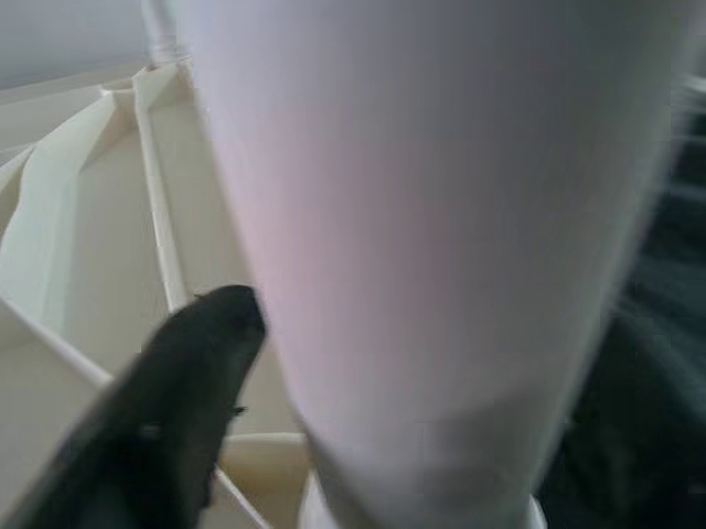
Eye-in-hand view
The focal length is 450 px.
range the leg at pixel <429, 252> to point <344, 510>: 52 mm
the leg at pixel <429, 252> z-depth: 46 mm
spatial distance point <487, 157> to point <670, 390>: 46 mm
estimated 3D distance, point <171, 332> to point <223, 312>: 9 mm
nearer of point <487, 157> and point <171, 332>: point <487, 157>
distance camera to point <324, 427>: 64 mm
